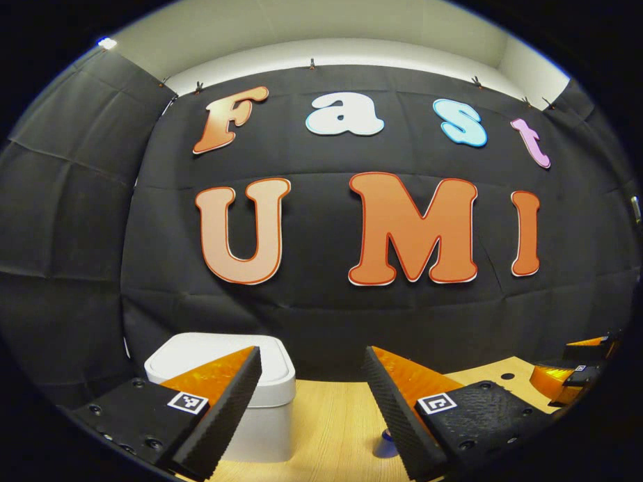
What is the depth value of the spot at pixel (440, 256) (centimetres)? Maybe 54.1 centimetres.
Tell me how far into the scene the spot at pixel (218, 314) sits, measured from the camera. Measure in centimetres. It's 63.1 centimetres away.
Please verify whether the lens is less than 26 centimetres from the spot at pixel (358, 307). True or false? false
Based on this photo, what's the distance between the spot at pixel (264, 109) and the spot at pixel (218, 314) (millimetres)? Estimated: 850 millimetres.
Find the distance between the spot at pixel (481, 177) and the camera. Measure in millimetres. 531 millimetres.
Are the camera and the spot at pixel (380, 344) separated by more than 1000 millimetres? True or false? false
